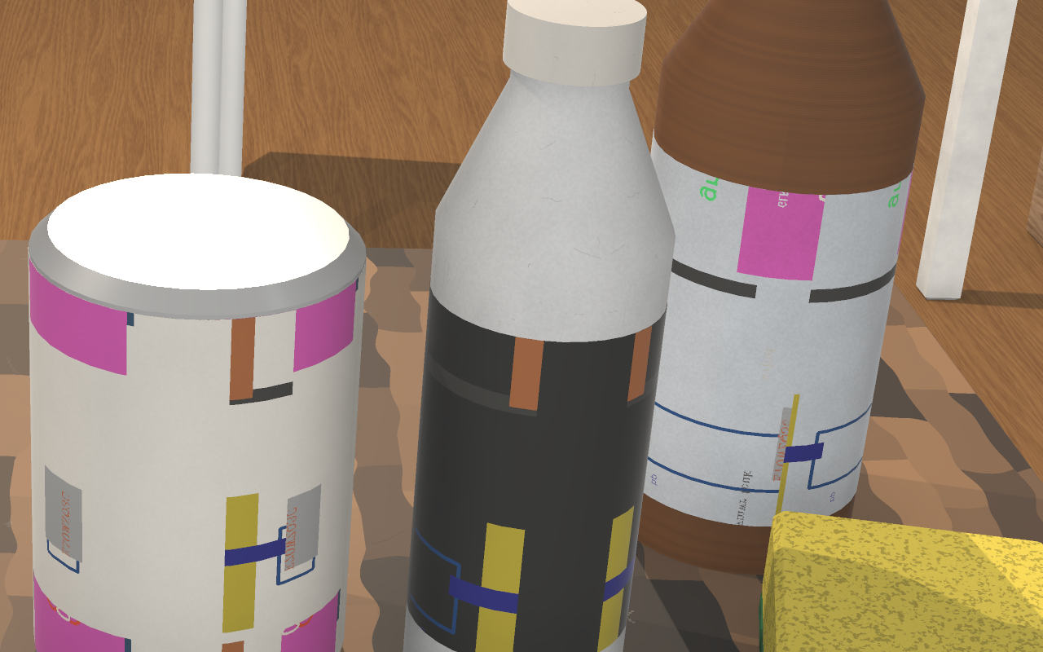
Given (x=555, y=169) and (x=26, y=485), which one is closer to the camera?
(x=555, y=169)

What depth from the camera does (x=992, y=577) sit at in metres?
0.513

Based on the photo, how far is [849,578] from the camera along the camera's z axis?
19.95 inches

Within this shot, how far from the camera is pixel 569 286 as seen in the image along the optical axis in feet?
1.464

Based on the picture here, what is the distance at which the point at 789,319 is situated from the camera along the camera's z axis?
1.738 feet

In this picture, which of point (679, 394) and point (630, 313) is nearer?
point (630, 313)

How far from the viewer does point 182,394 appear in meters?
0.439

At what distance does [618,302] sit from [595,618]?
0.082 m

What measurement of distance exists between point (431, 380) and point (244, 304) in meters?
0.056

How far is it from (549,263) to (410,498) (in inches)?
6.14

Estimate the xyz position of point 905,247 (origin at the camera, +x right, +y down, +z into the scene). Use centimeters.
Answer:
(46.2, -9.5, 251.8)

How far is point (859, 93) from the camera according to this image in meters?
0.511

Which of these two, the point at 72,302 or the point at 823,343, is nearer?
the point at 72,302

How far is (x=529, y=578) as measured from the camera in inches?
18.77

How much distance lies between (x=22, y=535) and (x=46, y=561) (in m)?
0.077

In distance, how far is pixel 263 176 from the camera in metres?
2.548

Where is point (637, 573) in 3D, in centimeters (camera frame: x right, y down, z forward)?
(3.1, 6.6, 55.7)

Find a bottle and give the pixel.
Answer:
[542, 350]
